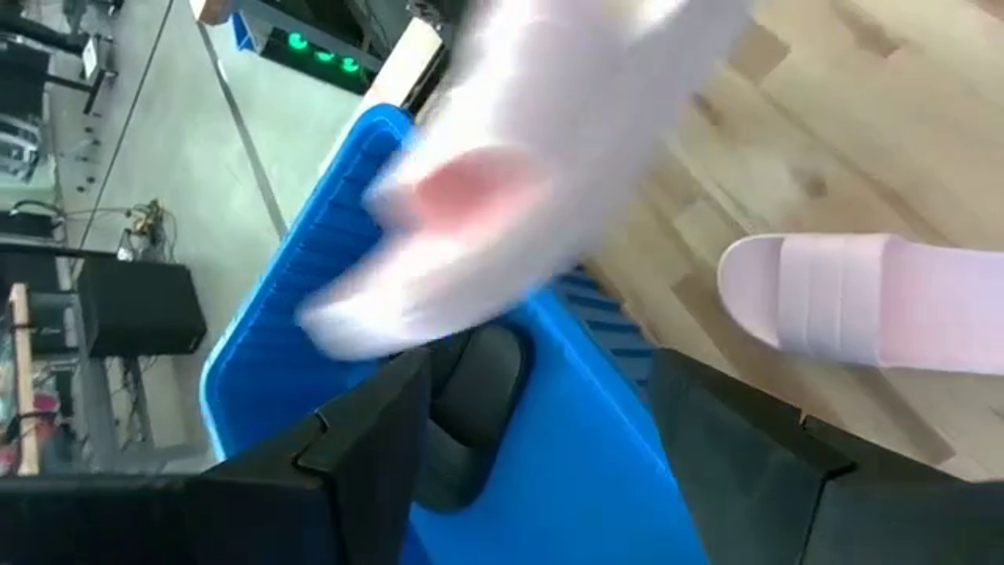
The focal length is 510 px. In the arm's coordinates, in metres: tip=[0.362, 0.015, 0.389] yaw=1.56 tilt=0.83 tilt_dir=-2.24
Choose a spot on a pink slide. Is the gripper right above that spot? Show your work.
Pink slide: pixel (883, 300)
Where the gripper would land: (833, 354)
Offset right in the picture ≈ 0.034 m
Offset up in the picture ≈ 0.037 m
Picture right, in the arm's axes = (cos(yaw), sin(yaw)) = (cos(1.56), sin(1.56)) = (0.011, 1.000)
Picture up, in the arm's axes = (-sin(yaw), cos(yaw)) = (-1.000, 0.011)
Move = offset right * picture right + offset up * picture up = 0.034 * (0.011, 1.000) + 0.037 * (-1.000, 0.011) = (-0.037, 0.034) m
New position = tip + move = (0.362, 0.015) + (-0.037, 0.034) = (0.325, 0.049) m
Length of the move = sqrt((-0.037)^2 + 0.034^2) = 0.050 m
Lined up (within 0.02 m)? 0.050 >= 0.02, so no
